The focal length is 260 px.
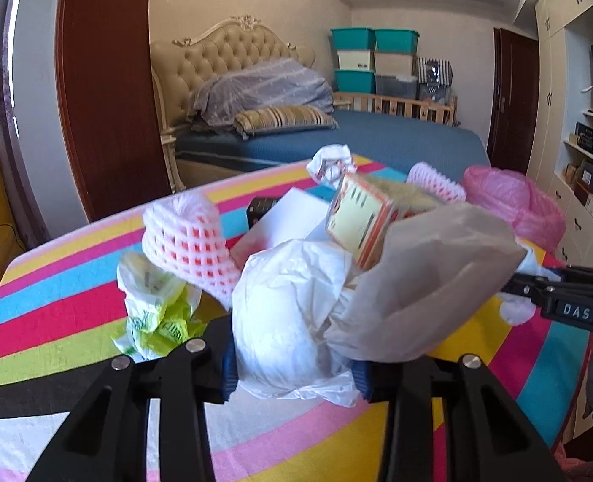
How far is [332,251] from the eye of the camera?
0.290ft

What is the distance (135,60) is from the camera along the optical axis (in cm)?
46.6

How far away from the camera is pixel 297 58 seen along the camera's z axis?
7.925 ft

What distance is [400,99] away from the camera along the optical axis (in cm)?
276.0

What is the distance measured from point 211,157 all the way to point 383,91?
257.1 cm

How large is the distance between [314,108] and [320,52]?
2.21m

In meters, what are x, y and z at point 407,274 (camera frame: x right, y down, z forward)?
(0.028, 0.009, 0.061)

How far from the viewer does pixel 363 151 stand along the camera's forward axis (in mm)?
1026

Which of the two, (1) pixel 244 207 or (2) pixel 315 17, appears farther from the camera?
(2) pixel 315 17

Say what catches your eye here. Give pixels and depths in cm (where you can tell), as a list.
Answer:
- crumpled white plastic bag (289, 296): 7.8 cm
- striped tablecloth (66, 292)
- green-and-white bag (153, 304): 14.6 cm

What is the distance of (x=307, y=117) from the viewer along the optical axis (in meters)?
1.36

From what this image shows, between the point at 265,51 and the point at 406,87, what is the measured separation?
1791 millimetres

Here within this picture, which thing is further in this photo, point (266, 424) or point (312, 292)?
point (266, 424)

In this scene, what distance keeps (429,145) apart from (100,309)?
55.83 inches

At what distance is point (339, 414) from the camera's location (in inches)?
5.48

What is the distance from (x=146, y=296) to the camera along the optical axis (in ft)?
0.49

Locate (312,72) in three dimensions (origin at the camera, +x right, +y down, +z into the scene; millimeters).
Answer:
(142, -1471, 1934)

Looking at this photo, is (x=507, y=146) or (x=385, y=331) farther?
(x=507, y=146)
